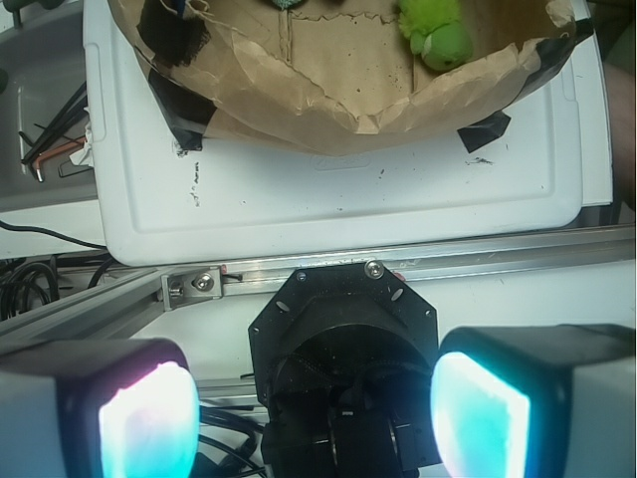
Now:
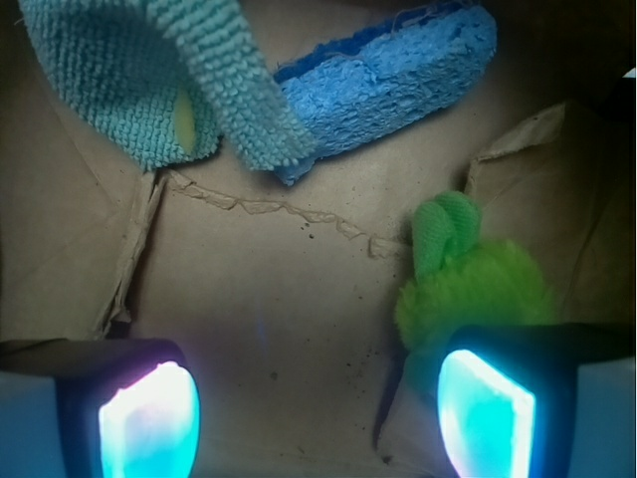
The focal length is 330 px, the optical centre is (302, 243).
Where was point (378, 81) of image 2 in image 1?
out of view
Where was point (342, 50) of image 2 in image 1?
out of view
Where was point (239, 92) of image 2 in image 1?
out of view
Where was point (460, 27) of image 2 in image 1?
out of view
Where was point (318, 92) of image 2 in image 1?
out of view
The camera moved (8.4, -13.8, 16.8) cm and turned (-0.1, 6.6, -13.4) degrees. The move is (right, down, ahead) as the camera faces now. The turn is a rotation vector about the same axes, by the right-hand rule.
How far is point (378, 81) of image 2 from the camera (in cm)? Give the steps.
Same point in image 1: out of view, so can't triangulate
Depth ≈ 8.4 cm
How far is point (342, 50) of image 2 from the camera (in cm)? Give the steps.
Same point in image 1: out of view, so can't triangulate
Depth ≈ 8.6 cm
